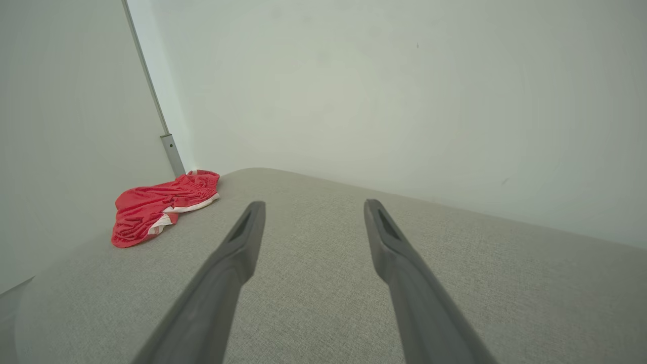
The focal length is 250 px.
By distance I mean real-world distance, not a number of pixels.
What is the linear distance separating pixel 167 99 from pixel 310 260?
1.056 meters

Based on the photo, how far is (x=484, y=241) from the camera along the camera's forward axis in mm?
305

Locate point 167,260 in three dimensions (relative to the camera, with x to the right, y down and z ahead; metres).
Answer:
(-0.211, 0.082, 0.329)

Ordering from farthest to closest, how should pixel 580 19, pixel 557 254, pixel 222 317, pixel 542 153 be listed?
1. pixel 542 153
2. pixel 580 19
3. pixel 557 254
4. pixel 222 317

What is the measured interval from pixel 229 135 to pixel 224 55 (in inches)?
10.19

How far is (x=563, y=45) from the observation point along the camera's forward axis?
1.141 ft

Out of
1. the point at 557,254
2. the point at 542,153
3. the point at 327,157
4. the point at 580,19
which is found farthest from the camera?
the point at 327,157

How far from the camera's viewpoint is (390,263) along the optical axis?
0.084m

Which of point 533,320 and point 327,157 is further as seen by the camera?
point 327,157

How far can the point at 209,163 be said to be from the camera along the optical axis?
3.537 ft

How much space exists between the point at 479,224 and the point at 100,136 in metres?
1.149

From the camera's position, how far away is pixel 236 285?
0.079 meters

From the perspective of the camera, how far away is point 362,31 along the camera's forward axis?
1.668ft

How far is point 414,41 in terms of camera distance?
46.1cm

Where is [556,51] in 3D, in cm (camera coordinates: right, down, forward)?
(35.4, -22.7, 35.5)

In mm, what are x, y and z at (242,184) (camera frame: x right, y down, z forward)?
(-174, -34, 530)

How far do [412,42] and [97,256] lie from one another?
656mm

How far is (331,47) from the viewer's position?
56.0cm

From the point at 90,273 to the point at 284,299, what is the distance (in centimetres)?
30.6

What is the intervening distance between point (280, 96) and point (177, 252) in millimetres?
519

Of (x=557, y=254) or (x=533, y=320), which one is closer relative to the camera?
(x=533, y=320)

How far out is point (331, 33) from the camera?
21.56 inches

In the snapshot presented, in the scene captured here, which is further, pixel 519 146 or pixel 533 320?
pixel 519 146
